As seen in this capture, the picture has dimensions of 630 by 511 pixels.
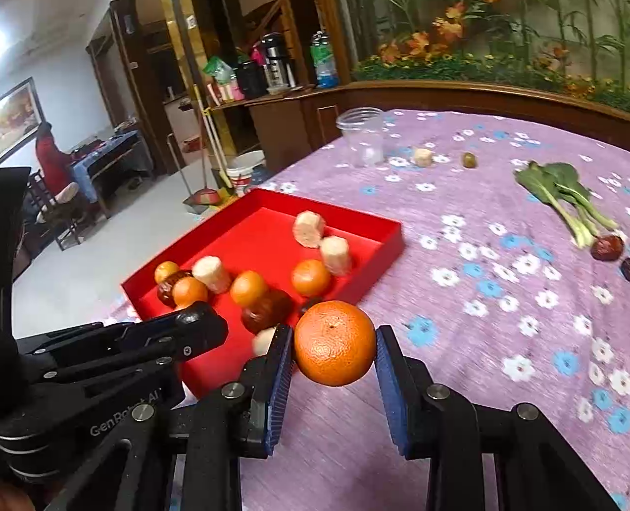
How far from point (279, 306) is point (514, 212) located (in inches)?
11.40

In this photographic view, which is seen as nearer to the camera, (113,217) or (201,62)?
(201,62)

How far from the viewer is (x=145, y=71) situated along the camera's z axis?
9.067ft

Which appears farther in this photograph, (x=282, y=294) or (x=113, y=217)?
(x=113, y=217)

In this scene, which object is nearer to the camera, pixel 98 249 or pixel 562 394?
pixel 562 394

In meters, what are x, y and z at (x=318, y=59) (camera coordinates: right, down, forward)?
(0.007, -1.000, 1.318)

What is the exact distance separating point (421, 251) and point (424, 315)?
0.081 meters

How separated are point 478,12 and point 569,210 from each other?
1138 millimetres

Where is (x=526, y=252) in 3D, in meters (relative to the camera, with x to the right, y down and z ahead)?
(0.213, -0.003, 0.253)

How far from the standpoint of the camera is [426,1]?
35.87 inches

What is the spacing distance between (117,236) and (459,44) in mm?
3016

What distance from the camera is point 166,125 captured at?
3.231 meters

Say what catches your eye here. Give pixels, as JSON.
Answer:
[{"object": "small dark fruit", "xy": [628, 269]}, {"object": "red date", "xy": [607, 248]}]

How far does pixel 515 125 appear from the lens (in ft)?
1.688

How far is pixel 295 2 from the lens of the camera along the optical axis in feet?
3.972

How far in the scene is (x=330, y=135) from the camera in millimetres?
1559

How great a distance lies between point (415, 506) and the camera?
0.125 metres

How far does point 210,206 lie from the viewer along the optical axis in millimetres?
2324
